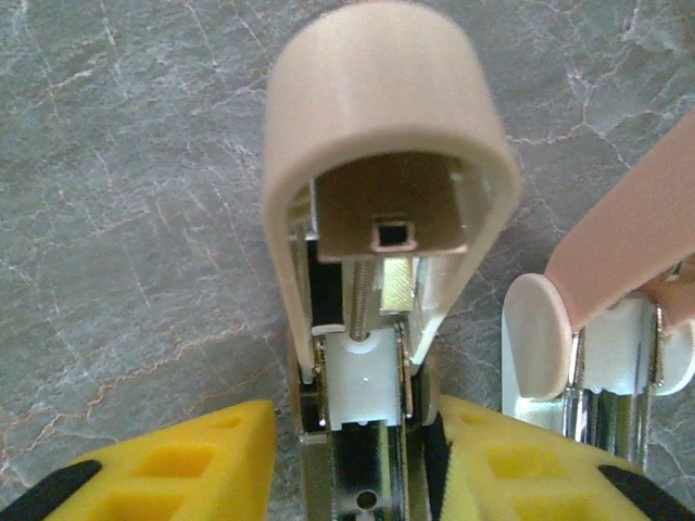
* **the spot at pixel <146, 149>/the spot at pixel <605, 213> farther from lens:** spot at pixel <146, 149>
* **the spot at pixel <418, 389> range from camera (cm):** 8
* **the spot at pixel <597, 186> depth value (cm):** 10
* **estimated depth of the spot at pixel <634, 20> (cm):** 10
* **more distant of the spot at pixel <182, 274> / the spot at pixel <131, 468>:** spot at pixel <182, 274>
